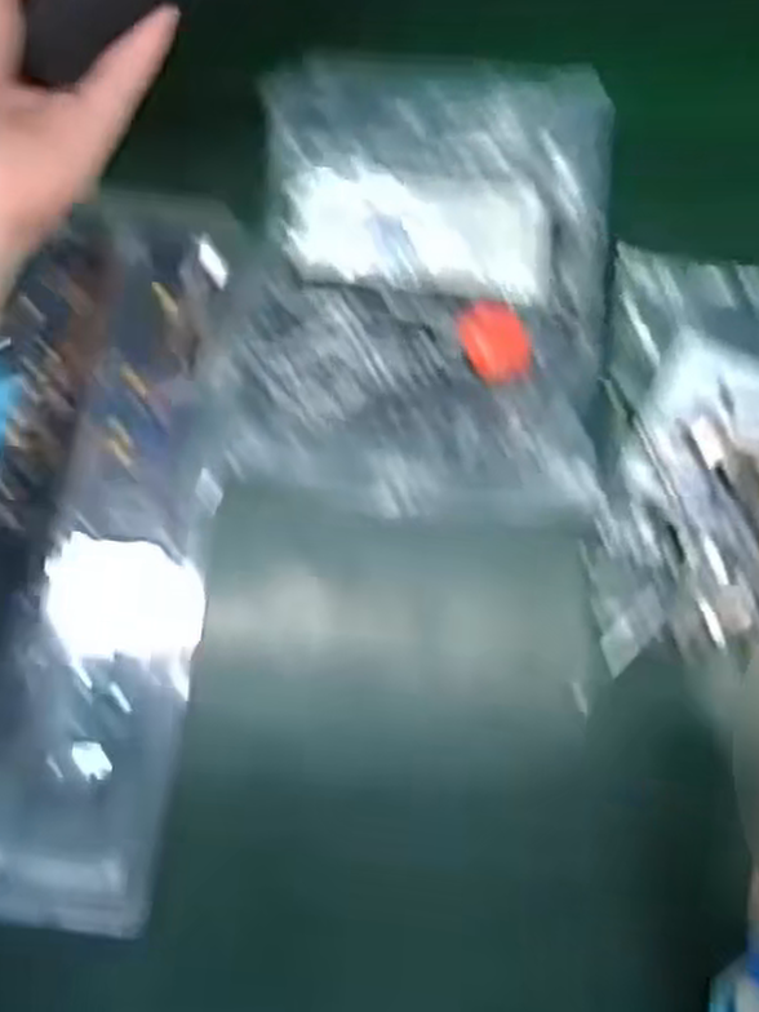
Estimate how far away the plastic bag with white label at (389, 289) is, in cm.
40.4
